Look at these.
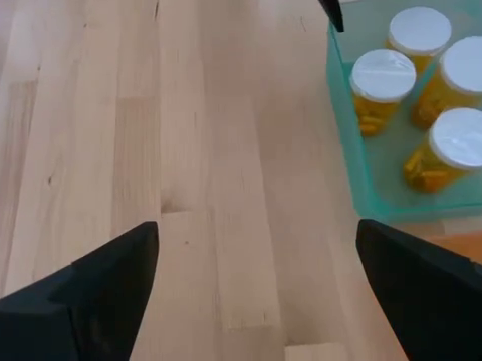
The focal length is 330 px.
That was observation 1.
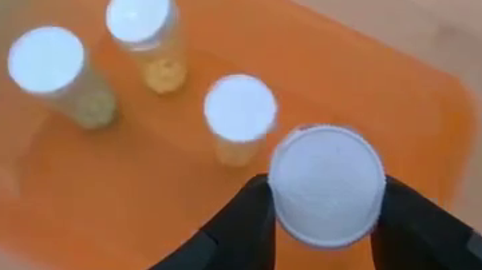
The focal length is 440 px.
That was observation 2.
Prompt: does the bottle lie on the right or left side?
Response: Left

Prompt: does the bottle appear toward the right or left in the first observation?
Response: Right

